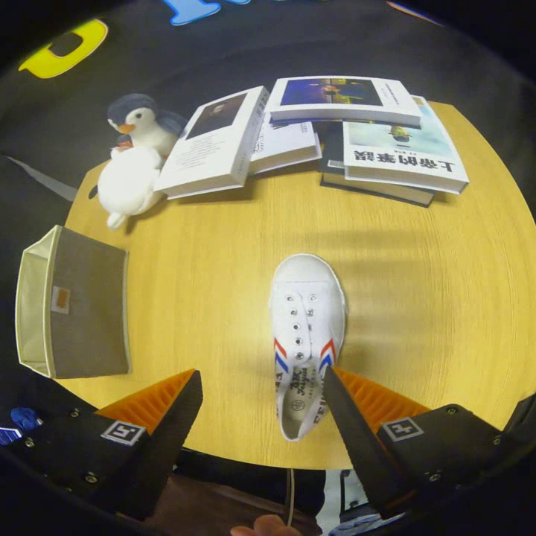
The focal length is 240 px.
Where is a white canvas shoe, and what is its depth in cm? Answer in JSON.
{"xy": [308, 330], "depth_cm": 25.6}
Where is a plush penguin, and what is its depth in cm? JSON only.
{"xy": [136, 152], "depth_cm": 36.0}
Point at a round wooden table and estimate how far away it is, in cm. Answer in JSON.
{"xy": [435, 298], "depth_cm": 26.8}
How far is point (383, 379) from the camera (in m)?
0.265
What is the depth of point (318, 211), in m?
0.344
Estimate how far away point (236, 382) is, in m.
0.324
